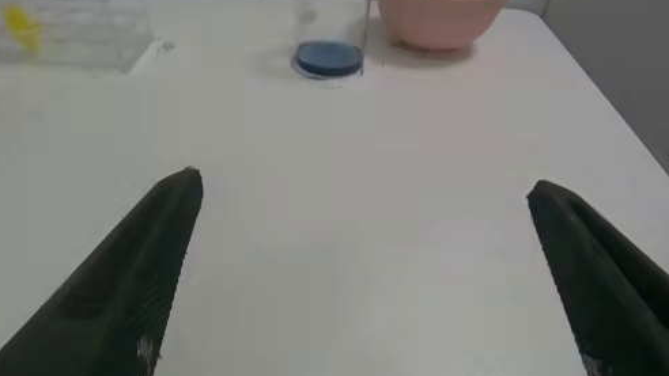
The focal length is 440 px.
What's the depth of the point at x=465, y=69 in this frame? Answer: The depth is 489 mm.
How much distance separates the camera from the point at x=239, y=234? Answer: It's roughly 288 mm from the lens.
I wonder if the point at x=597, y=208 is further away from the camera than the point at x=585, y=21. Return a boolean. Answer: False
